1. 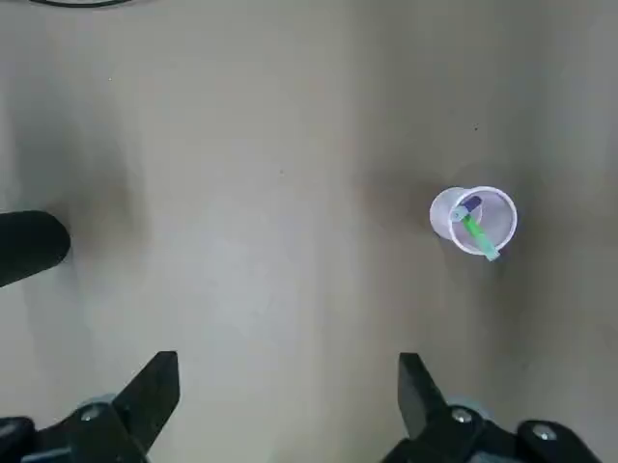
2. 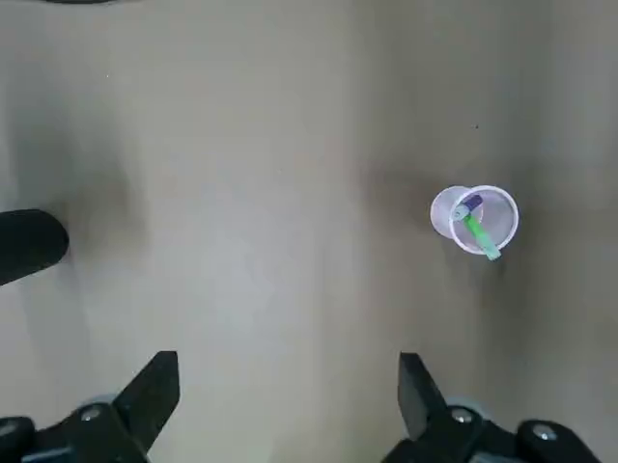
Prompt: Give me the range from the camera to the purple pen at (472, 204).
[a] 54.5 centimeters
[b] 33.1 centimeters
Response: a

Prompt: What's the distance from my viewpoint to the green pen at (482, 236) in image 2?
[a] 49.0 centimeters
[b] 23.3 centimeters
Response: a

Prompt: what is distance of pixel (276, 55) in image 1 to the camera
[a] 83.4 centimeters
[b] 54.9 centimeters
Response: b

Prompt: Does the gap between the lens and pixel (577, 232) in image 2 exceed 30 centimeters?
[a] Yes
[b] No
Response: a

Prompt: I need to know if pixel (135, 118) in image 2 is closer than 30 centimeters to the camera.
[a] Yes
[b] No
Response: b

